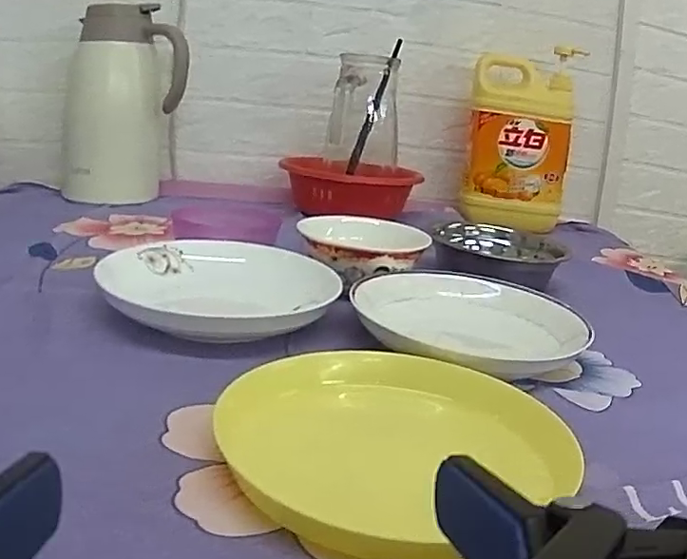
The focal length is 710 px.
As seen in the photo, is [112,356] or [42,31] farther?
[42,31]

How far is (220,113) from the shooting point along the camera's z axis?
969mm

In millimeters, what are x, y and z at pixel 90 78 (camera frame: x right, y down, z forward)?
(-306, -250, 808)

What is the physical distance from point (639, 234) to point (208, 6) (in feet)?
2.509

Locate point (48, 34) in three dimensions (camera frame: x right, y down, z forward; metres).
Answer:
(-0.408, -0.350, 0.897)

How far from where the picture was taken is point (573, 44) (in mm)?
1008

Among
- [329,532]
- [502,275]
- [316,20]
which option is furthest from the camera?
[316,20]

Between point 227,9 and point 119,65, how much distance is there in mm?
200

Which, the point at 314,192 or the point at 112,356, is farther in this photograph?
the point at 314,192

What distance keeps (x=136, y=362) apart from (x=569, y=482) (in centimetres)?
25.6

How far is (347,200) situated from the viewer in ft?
2.754

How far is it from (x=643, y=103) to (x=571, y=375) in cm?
74.8

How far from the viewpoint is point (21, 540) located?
0.108m

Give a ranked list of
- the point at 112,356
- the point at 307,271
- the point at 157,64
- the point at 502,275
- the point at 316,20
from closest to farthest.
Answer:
the point at 112,356
the point at 307,271
the point at 502,275
the point at 157,64
the point at 316,20

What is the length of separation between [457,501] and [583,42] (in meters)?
1.029

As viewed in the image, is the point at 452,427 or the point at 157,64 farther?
the point at 157,64

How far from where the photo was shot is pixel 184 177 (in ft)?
3.239

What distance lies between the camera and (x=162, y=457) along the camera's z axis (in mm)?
319

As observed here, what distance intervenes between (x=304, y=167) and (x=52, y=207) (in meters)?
0.305

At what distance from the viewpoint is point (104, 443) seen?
1.054ft

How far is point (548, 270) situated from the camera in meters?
0.622

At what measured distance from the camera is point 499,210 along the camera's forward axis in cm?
94.6

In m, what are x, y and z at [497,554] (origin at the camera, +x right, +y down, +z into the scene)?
(0.027, 0.047, 0.113)
